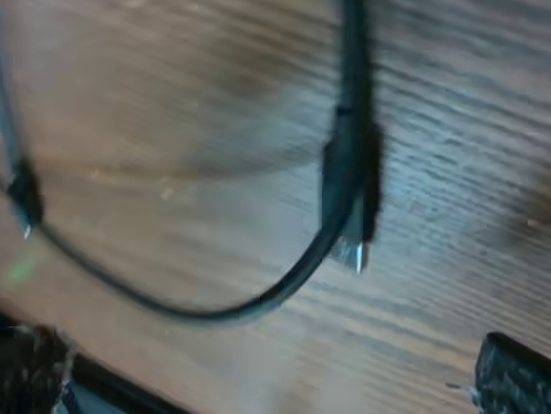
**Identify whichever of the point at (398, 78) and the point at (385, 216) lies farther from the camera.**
the point at (385, 216)

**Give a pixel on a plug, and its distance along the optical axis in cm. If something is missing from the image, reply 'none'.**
(352, 179), 10.8cm

